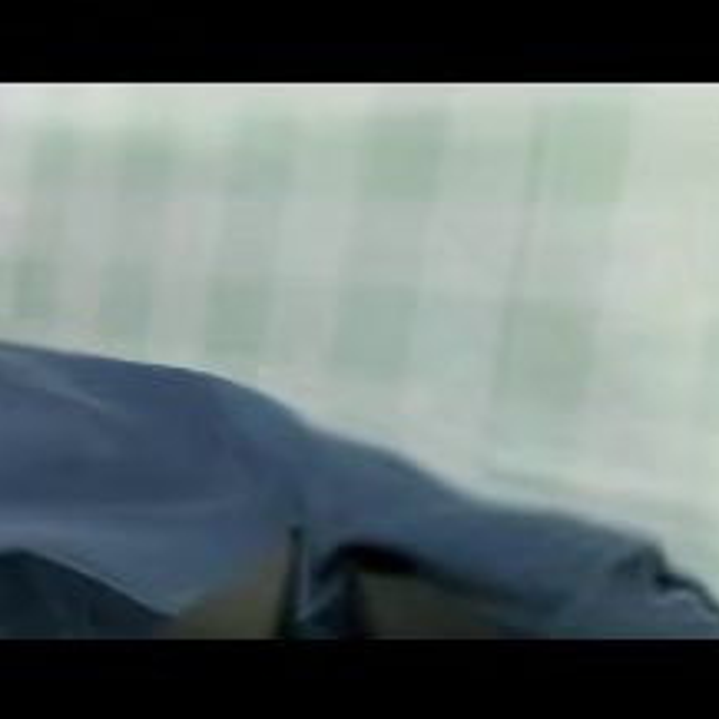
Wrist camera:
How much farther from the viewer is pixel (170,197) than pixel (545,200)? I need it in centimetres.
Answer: 9.0 cm.
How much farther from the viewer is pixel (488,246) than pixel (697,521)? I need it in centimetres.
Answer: 4.7 cm.
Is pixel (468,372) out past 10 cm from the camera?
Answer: Yes.
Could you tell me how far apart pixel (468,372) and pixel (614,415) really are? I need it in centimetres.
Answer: 6.1 cm.
